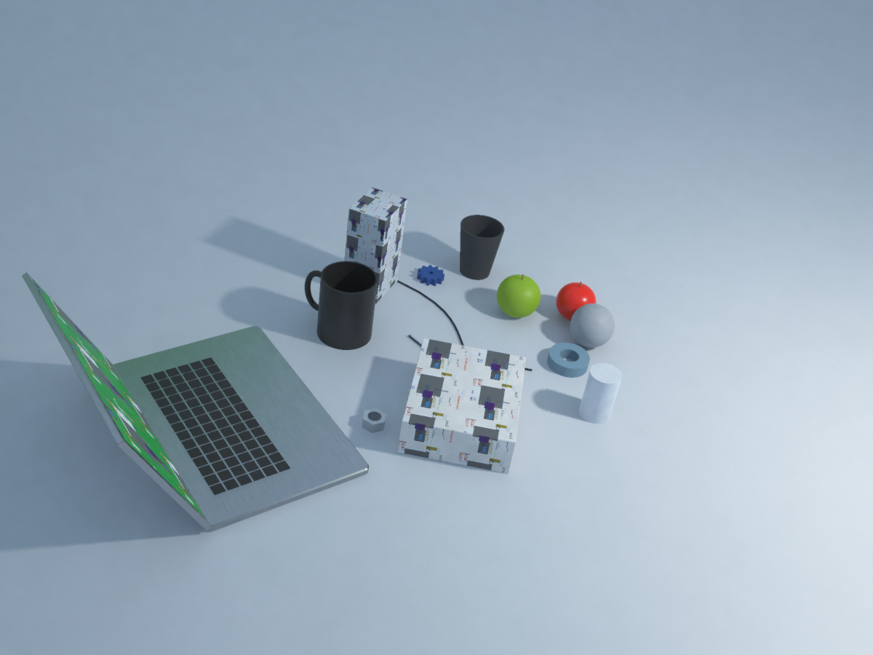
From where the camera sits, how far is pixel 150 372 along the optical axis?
61.16 inches

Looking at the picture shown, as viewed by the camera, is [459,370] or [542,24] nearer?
[459,370]

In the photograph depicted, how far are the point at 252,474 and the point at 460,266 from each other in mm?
633

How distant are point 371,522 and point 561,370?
453mm

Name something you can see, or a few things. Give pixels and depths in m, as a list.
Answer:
- gear (431, 275): 1.848 m
- mug (344, 309): 1.623 m

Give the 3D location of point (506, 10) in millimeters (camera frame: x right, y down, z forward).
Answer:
(200, -903, 2985)

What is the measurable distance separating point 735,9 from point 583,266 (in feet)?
5.51

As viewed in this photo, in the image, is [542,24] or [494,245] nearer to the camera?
[494,245]

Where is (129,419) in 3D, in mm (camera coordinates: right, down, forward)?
(-386, 116, 1315)

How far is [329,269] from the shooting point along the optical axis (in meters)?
1.66

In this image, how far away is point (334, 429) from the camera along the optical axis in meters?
1.50

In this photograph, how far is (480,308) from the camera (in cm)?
180.9

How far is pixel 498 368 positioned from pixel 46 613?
0.71m

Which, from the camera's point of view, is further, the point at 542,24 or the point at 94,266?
the point at 542,24

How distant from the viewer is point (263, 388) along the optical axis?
155.5 cm

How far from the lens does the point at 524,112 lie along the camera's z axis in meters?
2.46

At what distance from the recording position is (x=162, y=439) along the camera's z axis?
4.743ft

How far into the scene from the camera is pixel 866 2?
11.365ft
